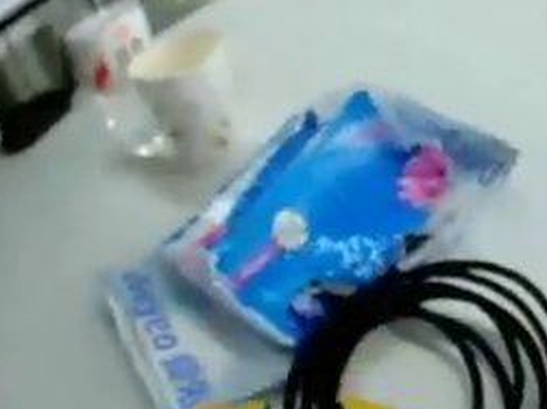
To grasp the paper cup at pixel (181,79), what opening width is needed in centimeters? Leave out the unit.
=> 5.2
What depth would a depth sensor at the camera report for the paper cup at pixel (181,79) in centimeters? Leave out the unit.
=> 26.0
